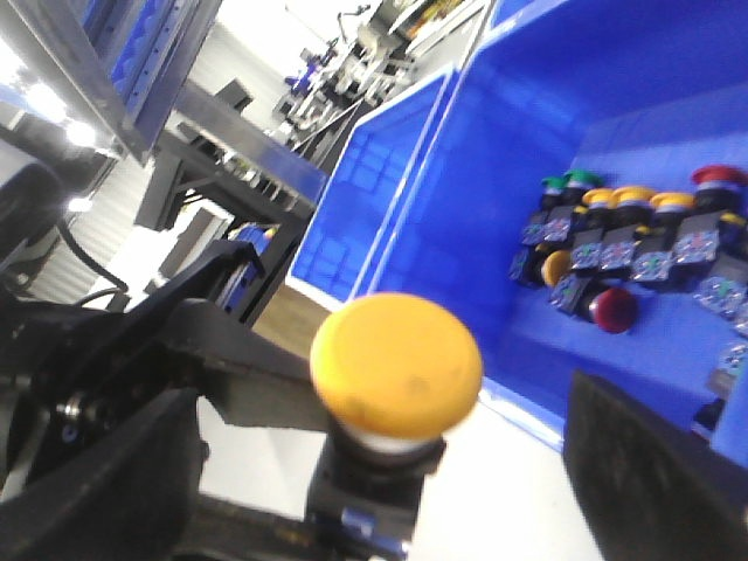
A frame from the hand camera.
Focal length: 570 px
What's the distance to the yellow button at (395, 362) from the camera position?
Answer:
The camera is 0.122 m from the yellow button at (395, 362).
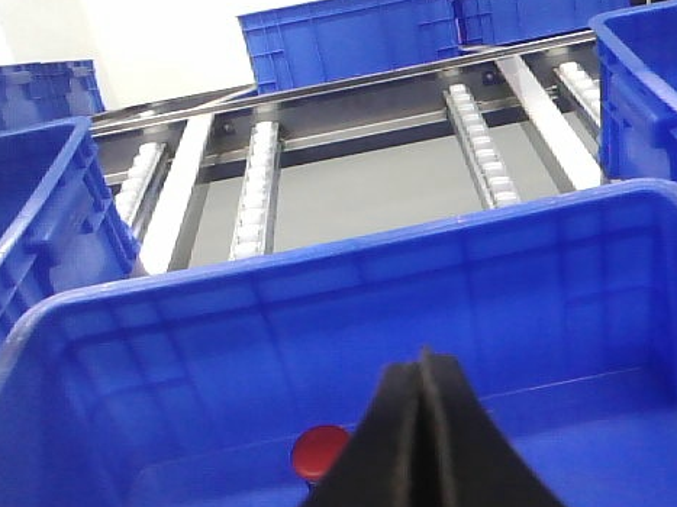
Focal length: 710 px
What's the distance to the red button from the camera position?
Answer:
The camera is 0.439 m from the red button.
